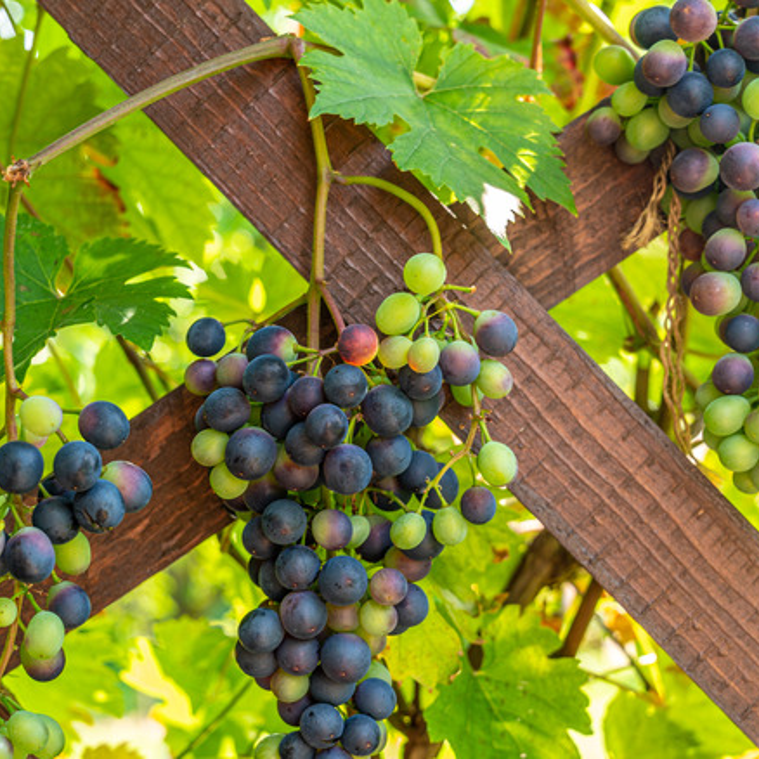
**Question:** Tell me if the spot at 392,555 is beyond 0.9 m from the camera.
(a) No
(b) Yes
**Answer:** a

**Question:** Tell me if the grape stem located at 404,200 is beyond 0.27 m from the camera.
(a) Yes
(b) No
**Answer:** a

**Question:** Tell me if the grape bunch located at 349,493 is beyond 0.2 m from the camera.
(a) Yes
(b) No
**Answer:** a

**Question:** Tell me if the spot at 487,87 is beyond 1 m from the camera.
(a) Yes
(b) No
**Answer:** b

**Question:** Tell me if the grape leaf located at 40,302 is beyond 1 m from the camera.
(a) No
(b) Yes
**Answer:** a

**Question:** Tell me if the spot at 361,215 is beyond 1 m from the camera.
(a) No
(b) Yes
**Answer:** a

